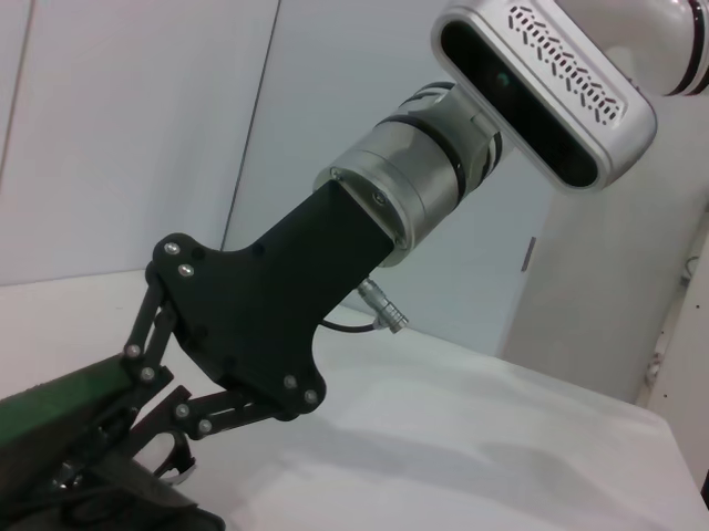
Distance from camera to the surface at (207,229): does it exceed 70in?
No.

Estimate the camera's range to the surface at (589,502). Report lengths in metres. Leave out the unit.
0.469

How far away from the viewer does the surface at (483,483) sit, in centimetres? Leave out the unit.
45.3

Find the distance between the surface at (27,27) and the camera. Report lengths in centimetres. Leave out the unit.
51.2

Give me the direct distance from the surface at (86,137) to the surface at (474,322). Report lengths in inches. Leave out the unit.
18.8

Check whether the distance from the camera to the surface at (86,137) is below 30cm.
No.

